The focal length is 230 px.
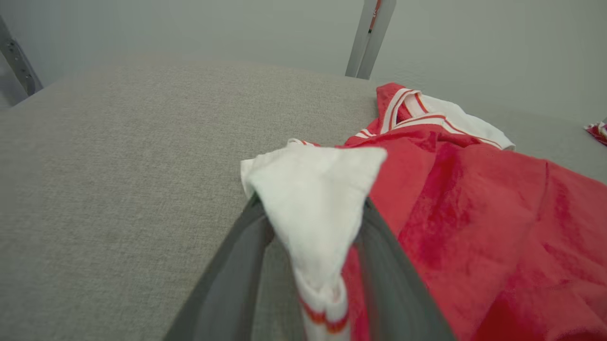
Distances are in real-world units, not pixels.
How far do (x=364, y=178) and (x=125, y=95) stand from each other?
28.0 centimetres

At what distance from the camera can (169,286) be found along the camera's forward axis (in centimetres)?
12.8

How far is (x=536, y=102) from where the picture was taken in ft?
2.47

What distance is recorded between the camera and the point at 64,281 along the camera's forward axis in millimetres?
121

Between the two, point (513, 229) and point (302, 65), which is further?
point (302, 65)

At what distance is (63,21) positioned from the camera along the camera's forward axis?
22.44 inches

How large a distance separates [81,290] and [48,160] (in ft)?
0.40

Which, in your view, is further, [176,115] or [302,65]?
[302,65]

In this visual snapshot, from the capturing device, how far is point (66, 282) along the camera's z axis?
0.12m

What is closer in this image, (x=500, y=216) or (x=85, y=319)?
(x=85, y=319)

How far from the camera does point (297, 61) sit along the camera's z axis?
66.2cm

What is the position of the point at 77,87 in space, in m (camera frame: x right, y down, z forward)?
(-0.261, -0.088, 0.256)

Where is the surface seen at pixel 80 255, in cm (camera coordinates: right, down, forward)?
(-13.1, 5.5, 13.0)

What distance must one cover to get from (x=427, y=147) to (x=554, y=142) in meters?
0.31

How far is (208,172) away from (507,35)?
2.798 feet

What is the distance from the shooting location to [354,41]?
0.63 metres

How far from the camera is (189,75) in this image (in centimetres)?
30.0

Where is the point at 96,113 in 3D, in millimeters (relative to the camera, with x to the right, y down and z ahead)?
(-203, -49, 221)

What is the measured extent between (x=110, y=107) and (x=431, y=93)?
0.80 meters

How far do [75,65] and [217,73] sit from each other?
659 mm

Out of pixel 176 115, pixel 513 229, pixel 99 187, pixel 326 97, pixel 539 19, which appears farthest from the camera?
pixel 539 19

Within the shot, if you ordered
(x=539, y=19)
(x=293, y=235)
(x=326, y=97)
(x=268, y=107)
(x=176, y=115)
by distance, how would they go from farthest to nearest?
(x=539, y=19), (x=326, y=97), (x=268, y=107), (x=176, y=115), (x=293, y=235)

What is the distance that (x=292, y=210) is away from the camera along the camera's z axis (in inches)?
3.28
